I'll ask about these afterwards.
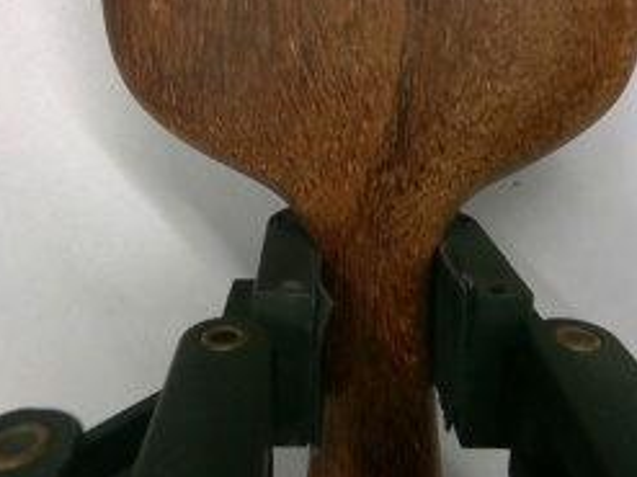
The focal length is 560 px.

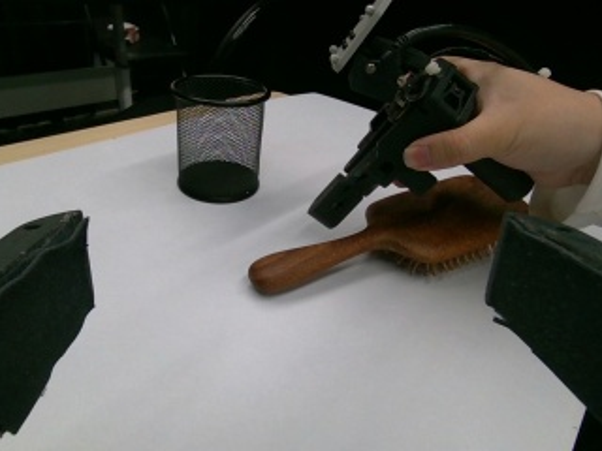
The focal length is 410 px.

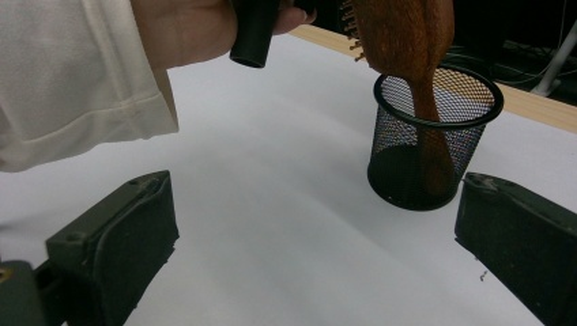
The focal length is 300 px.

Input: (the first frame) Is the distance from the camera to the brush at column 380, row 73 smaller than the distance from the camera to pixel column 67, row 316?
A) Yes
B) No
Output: A)
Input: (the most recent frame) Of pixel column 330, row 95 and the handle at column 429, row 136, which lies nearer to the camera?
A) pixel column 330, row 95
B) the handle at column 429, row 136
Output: B)
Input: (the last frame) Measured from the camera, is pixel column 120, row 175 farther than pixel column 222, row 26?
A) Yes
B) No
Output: A)
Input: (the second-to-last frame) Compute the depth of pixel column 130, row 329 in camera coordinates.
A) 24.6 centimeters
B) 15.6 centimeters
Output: A)
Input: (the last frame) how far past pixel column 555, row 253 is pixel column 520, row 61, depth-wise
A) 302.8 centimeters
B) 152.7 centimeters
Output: B)
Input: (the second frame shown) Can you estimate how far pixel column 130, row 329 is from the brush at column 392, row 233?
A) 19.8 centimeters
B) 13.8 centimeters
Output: A)
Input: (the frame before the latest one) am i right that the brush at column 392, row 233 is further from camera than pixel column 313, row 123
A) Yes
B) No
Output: B)
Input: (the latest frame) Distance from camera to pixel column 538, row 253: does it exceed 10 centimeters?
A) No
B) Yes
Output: A)
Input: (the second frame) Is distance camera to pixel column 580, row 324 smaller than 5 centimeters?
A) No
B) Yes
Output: A)
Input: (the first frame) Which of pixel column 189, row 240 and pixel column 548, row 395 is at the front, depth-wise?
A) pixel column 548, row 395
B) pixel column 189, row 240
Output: A)
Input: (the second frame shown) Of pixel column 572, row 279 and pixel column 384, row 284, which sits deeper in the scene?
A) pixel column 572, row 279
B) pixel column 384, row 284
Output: B)
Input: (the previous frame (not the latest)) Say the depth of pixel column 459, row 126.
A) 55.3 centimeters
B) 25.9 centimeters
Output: B)
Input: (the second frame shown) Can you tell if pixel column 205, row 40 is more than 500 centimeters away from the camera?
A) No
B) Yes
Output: A)
